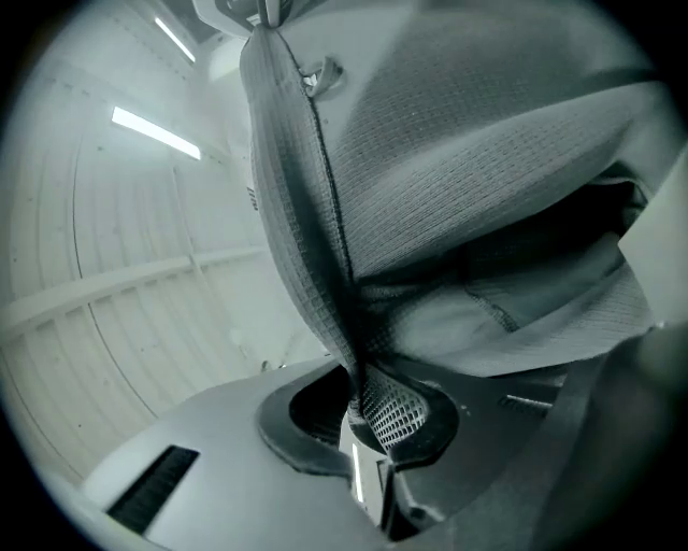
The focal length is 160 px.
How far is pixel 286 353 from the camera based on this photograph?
2591 mm

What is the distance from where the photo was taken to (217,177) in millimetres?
2210

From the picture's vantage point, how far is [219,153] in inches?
81.92

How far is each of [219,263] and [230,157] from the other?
7.446 ft

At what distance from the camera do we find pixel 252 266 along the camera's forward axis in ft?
8.703

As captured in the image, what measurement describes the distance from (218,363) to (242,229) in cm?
231.6

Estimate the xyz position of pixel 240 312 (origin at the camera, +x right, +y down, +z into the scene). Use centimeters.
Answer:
(-147.6, 52.4, 194.3)

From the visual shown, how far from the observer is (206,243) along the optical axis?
1.705 m

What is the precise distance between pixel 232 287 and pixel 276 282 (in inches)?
42.41

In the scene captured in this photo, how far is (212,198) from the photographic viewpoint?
198.5 centimetres

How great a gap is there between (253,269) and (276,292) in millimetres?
657

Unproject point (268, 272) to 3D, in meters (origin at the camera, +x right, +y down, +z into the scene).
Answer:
(-1.550, -0.027, 2.939)

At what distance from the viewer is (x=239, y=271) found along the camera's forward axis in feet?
7.363

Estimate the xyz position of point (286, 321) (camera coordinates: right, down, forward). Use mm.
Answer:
(-1261, 954, 3104)

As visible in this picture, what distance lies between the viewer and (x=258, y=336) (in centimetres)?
210.7

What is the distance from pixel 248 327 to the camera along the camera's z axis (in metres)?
1.992
